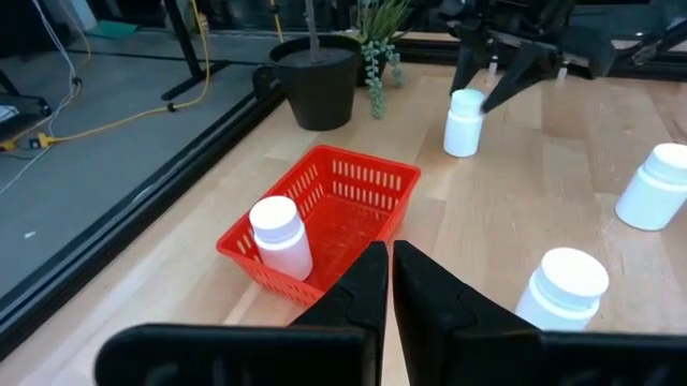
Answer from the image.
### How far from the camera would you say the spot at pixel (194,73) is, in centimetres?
273.8 centimetres

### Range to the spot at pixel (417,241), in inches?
12.7 inches

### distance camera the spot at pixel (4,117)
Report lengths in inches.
94.8 inches

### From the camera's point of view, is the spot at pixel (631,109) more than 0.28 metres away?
yep

